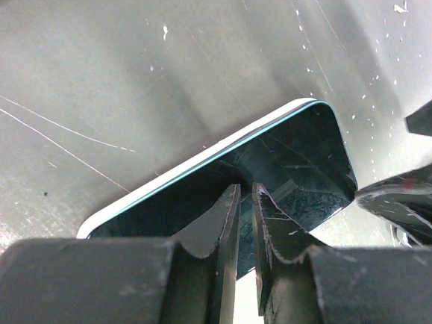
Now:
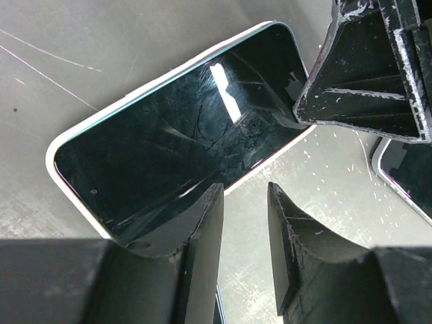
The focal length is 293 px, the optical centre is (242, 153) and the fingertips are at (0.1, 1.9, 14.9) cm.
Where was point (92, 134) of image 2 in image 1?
[124, 217]
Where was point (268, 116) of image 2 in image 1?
[304, 196]
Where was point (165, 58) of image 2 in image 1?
[200, 136]
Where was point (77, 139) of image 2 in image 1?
[111, 222]
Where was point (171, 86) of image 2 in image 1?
[207, 169]
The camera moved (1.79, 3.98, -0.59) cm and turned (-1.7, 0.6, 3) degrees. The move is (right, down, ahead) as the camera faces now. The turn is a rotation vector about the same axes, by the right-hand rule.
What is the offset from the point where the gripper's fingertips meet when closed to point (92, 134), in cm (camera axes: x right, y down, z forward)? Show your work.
Match in image 1: (124, 217)
Lens distortion: small
Corrected for the turn = (124, 217) rotated by (1.7, -0.6, -3) degrees = (124, 214)
Disparity in y = 214 - 134 = 80 px
Pixels from centre = 214 - 153 = 61 px
Depth = (focal length * move down - pixels from centre * move ahead) / disparity = (293 * 3.98 - 61 * (-0.59)) / 80 = (1166.14 - (-35.99)) / 80 = 1202.13 / 80 = 15.0 cm
Right of the camera = (x - centre x) * depth / focal length = (92 - 242) * 15.0 / 293 = -7.7 cm
Down from the camera = (y - centre y) * depth / focal length = (134 - 153) * 15.0 / 293 = -1.0 cm
Offset = (right, down, depth) - fingertips = (-7.7, -1.0, 15.0) - (0.1, 1.9, 14.9) = (-7.8, -2.9, 0.1) cm
Would closing now pinch that exact spot? no
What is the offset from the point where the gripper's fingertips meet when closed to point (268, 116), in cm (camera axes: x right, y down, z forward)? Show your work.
Match in image 1: (304, 196)
Lens distortion: small
Corrected for the turn = (304, 196) rotated by (1.7, -0.6, -3) degrees = (303, 184)
Disparity in y = 184 - 116 = 68 px
Pixels from centre = 184 - 153 = 31 px
Depth = (focal length * move down - pixels from centre * move ahead) / disparity = (293 * 3.98 - 31 * (-0.59)) / 68 = (1166.14 - (-18.29)) / 68 = 1184.43 / 68 = 17.4 cm
Right of the camera = (x - centre x) * depth / focal length = (268 - 242) * 17.4 / 293 = 1.5 cm
Down from the camera = (y - centre y) * depth / focal length = (116 - 153) * 17.4 / 293 = -2.2 cm
Offset = (right, down, depth) - fingertips = (1.5, -2.2, 17.4) - (0.1, 1.9, 14.9) = (1.4, -4.1, 2.5) cm
Would closing now pinch that exact spot? no
